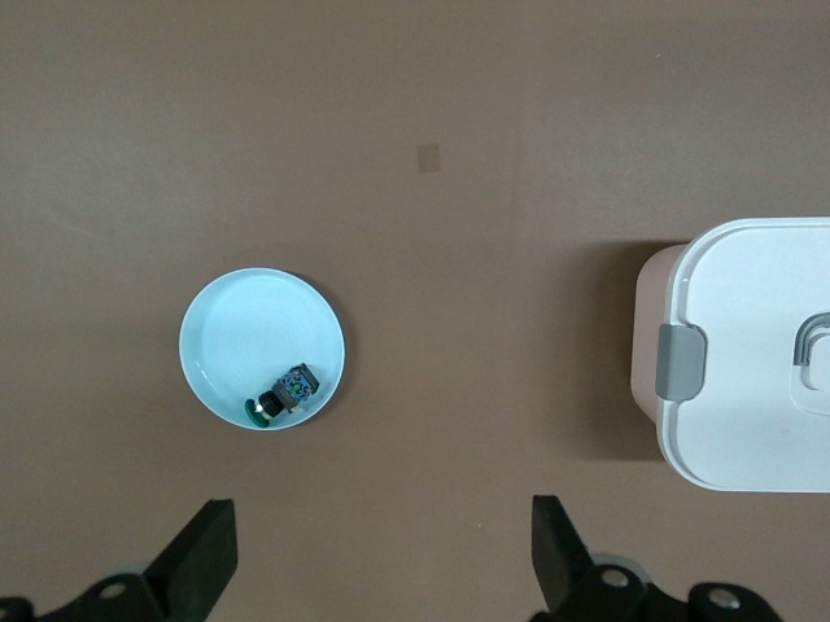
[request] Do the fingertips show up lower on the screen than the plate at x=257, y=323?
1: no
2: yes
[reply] 2
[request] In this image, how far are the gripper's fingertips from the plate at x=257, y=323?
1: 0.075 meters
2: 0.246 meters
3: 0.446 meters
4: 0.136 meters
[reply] 3
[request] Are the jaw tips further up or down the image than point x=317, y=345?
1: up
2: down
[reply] 2
